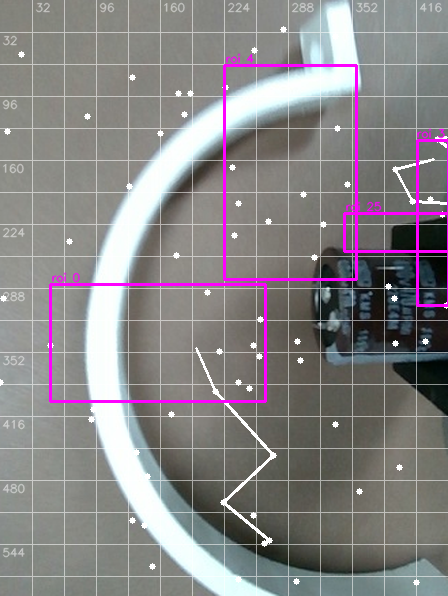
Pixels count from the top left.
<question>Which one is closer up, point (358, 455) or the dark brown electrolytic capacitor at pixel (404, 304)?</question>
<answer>dark brown electrolytic capacitor at pixel (404, 304)</answer>
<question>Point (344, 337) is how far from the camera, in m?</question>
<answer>0.126</answer>
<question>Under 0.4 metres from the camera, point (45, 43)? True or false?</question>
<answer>True.</answer>
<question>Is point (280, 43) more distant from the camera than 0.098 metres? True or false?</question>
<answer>True.</answer>
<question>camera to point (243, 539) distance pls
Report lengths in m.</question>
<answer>0.166</answer>
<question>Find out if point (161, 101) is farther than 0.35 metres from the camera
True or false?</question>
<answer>False.</answer>
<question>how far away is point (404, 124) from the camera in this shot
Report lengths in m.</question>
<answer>0.175</answer>
